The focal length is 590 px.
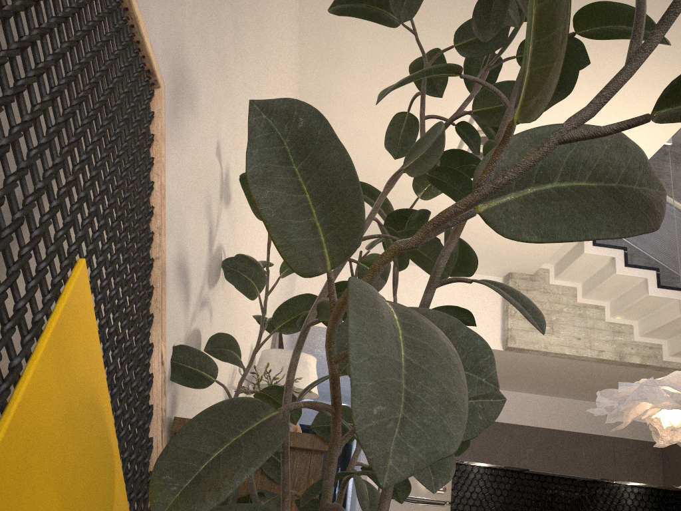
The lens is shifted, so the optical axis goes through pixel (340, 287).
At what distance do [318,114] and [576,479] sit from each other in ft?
26.6

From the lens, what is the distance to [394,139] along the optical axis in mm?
1522

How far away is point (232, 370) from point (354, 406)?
227 centimetres

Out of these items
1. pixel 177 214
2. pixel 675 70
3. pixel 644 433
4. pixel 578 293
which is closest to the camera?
pixel 177 214

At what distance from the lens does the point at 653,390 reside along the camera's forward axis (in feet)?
10.6

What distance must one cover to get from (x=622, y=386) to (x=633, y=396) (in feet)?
0.26

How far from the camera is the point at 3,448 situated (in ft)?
1.16

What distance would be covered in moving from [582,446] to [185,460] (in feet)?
25.3

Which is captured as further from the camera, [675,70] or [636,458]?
[636,458]

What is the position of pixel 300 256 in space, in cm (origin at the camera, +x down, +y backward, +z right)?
(-3, -57, -4)

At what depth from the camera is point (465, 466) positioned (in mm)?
7538

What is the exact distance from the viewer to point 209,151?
1.62 meters

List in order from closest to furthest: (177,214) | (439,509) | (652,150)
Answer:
(177,214)
(652,150)
(439,509)

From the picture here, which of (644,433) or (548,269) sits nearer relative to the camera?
(548,269)

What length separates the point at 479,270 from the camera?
6.33m

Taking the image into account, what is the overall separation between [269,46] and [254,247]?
34.4 inches

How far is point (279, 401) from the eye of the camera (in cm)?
177

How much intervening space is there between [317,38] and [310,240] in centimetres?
322

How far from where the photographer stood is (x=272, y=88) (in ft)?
8.78

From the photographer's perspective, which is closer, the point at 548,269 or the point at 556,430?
the point at 548,269

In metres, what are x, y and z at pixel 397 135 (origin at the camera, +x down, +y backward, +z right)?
(-0.39, -1.52, 0.15)

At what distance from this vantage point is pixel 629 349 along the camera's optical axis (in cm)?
604

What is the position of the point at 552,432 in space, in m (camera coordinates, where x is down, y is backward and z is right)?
(1.82, -7.41, 2.67)
